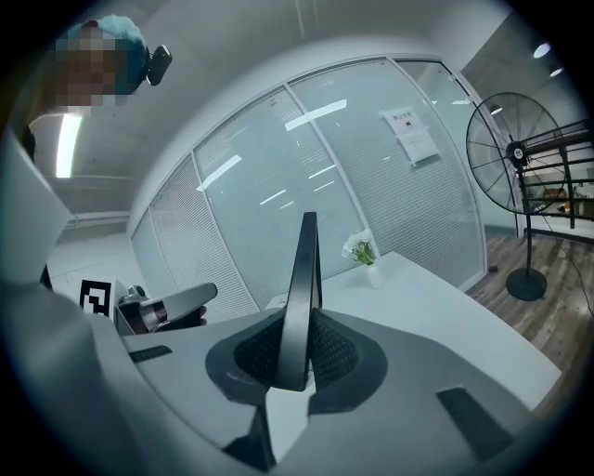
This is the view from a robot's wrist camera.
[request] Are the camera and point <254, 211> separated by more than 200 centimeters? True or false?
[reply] false
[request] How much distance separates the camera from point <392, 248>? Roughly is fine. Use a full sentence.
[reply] Relative to the camera, point <392, 248> sits at a depth of 90 centimeters.
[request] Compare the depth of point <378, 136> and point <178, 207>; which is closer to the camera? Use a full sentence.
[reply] Checking point <378, 136> against point <178, 207>, the one with less depth is point <378, 136>.
